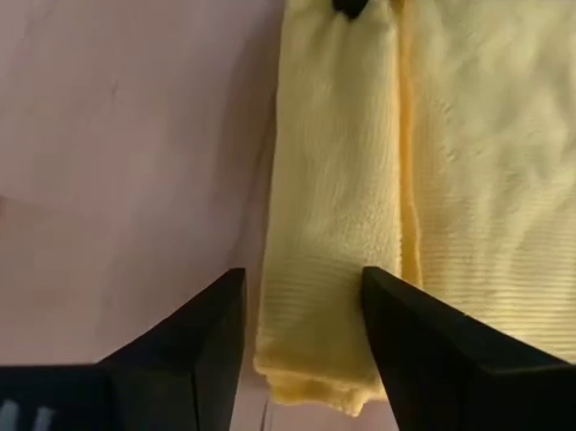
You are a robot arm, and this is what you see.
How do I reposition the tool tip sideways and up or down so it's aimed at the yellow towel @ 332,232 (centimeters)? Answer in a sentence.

Move the gripper 0.8 cm to the right and 1.3 cm up.

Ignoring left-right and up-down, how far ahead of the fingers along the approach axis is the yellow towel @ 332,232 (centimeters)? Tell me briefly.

0.6 cm ahead.

